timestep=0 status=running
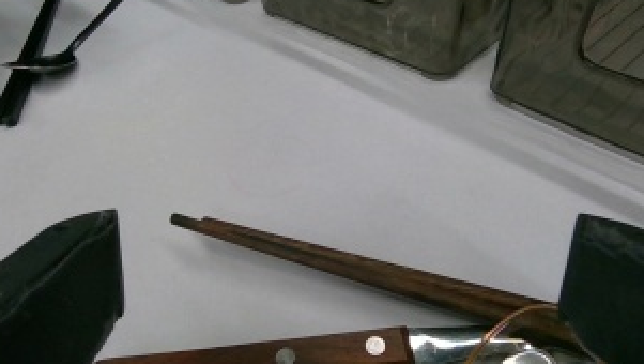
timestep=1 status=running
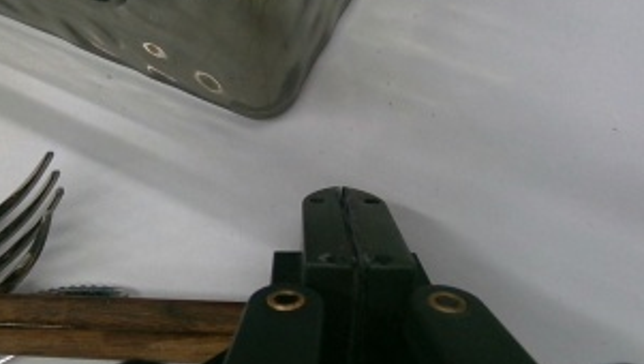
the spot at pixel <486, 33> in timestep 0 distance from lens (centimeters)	24.4
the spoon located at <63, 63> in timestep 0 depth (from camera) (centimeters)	28.2
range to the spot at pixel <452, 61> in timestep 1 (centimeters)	13.8
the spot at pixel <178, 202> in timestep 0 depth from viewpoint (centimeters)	19.7
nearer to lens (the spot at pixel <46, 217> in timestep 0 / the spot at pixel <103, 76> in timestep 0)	spot at pixel <46, 217> in timestep 0
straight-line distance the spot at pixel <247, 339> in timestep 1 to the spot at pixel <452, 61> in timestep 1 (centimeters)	10.7
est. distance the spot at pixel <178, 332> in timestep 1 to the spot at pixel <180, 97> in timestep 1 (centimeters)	7.2
